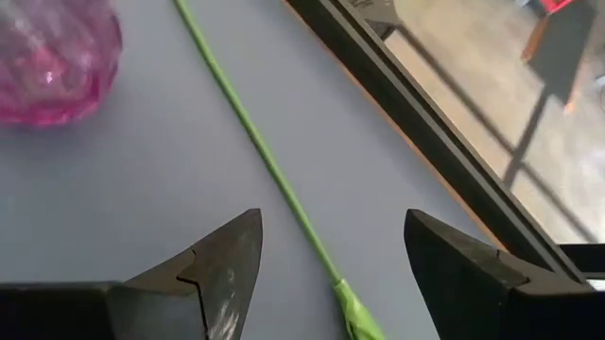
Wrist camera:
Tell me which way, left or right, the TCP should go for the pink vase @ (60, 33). Left.
